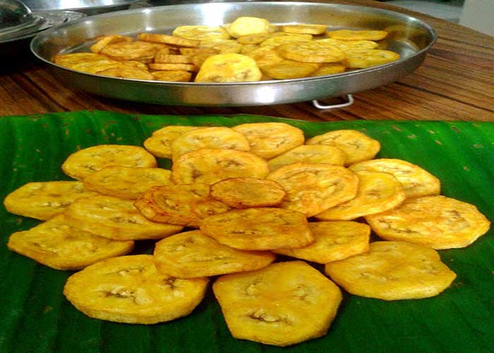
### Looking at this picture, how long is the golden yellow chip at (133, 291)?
Approximately 4.0 cm.

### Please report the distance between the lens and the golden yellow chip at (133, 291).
It's about 24.8 cm away.

